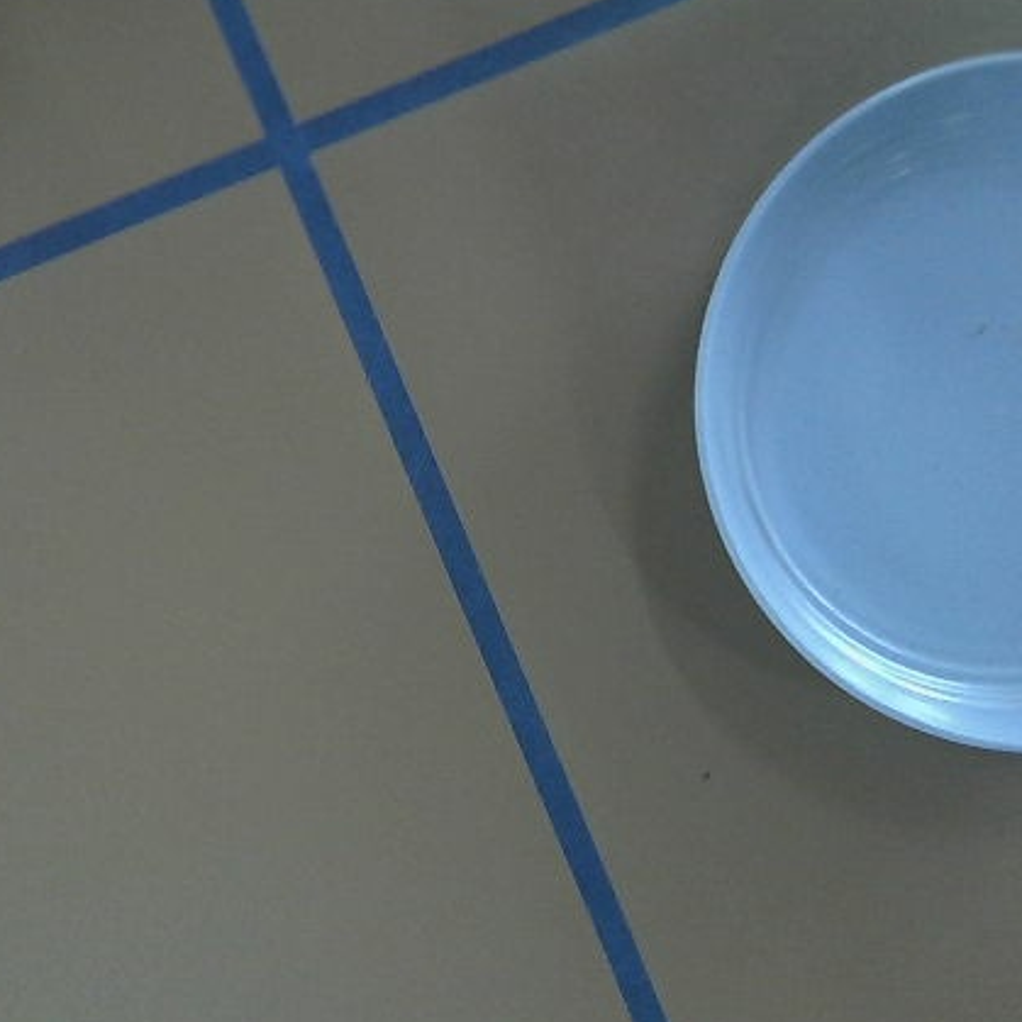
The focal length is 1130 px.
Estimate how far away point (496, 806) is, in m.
0.341
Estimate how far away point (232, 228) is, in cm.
33.8
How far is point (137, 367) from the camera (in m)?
0.338
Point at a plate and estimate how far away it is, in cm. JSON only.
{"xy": [920, 367], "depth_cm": 34.2}
